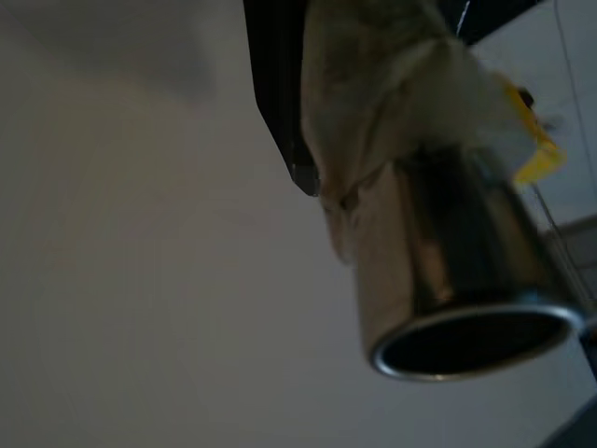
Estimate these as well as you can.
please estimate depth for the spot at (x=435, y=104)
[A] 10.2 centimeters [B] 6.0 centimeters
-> [B] 6.0 centimeters
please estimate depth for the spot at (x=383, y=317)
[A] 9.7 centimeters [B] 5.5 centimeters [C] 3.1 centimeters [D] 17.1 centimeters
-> [B] 5.5 centimeters
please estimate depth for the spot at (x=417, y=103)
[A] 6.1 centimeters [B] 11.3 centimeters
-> [A] 6.1 centimeters
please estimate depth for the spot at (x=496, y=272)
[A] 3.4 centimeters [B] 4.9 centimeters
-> [B] 4.9 centimeters
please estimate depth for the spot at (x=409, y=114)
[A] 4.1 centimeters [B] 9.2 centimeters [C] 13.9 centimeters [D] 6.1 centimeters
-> [D] 6.1 centimeters
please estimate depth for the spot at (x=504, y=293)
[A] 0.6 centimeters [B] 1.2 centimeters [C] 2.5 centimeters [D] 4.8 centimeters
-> [D] 4.8 centimeters
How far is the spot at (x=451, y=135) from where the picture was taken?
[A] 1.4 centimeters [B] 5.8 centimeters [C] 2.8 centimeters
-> [B] 5.8 centimeters
